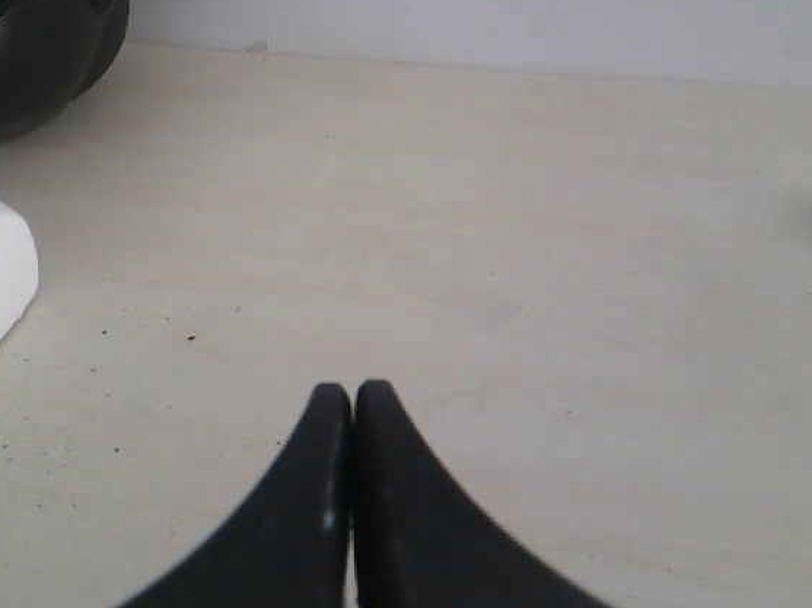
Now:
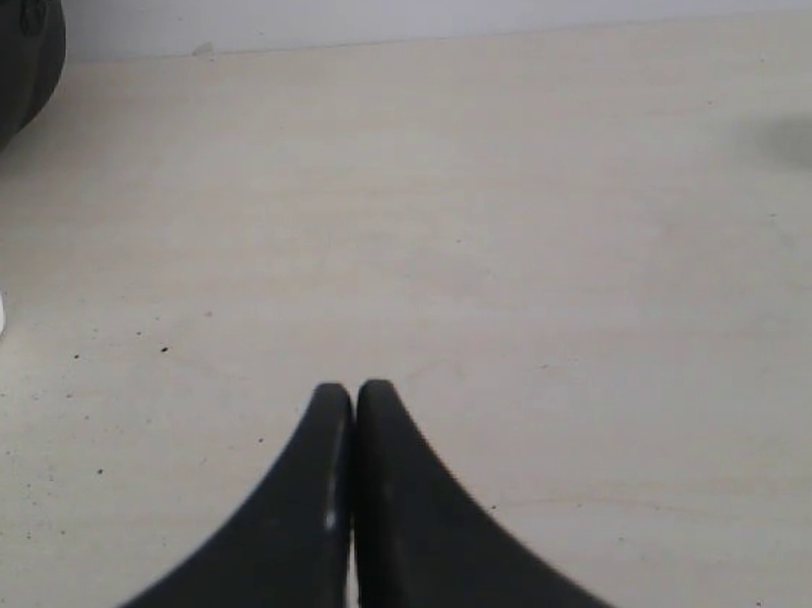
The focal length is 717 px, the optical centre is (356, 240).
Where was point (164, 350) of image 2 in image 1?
[190, 338]
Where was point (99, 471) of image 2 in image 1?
[116, 449]
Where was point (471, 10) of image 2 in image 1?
[528, 45]
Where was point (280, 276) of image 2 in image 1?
[312, 281]
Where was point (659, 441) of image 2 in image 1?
[677, 501]
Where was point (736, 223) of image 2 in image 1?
[773, 294]
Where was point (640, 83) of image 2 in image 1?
[689, 141]
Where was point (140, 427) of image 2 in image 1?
[160, 412]
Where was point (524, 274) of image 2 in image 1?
[555, 315]
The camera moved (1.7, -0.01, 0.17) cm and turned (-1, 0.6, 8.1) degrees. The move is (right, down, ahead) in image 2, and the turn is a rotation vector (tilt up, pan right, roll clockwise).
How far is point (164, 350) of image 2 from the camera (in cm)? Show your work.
Same point in image 1: (190, 338)
Lens distortion: small
With the camera's turn undone = (190, 338) rotated by (1, -0.6, -8.1) degrees = (197, 348)
Disparity in x = 197 − 164 = 33 px
Pixels from centre = 197 − 356 = -159 px
Depth = (focal length × move right − pixels from centre × move ahead) ÷ disparity = (717 × 1.7 − (-159) × 0.17) ÷ 33 = (1218.9 − (-27.03)) ÷ 33 = 1245.93 ÷ 33 = 37.8 cm
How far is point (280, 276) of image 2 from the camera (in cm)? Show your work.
Same point in image 1: (312, 281)
Lens distortion: small
With the camera's turn undone = (312, 281) rotated by (1, -0.6, -8.1) degrees = (310, 275)
Disparity in x = 310 − 280 = 30 px
Pixels from centre = 310 − 356 = -46 px
Depth = (focal length × move right − pixels from centre × move ahead) ÷ disparity = (717 × 1.7 − (-46) × 0.17) ÷ 30 = (1218.9 − (-7.82)) ÷ 30 = 1226.72 ÷ 30 = 40.9 cm
